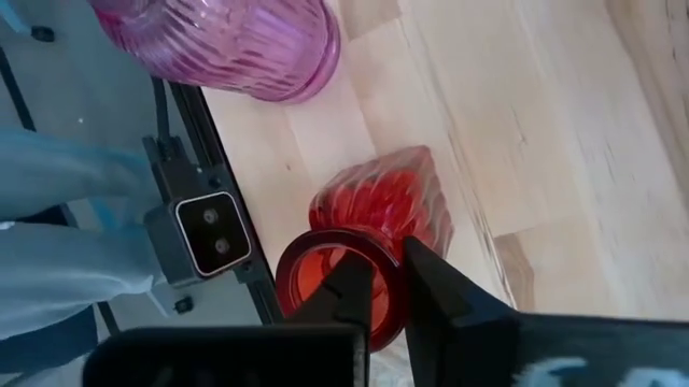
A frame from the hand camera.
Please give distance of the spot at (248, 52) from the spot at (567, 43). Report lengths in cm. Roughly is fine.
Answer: 14 cm
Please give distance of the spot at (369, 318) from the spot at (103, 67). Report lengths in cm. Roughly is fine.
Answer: 166 cm
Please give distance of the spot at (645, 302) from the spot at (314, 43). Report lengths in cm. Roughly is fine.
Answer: 21 cm
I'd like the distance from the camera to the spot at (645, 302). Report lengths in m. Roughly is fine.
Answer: 0.17 m
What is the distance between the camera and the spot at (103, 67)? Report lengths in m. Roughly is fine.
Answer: 1.33 m
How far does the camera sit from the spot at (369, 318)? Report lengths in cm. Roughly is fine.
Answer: 6 cm
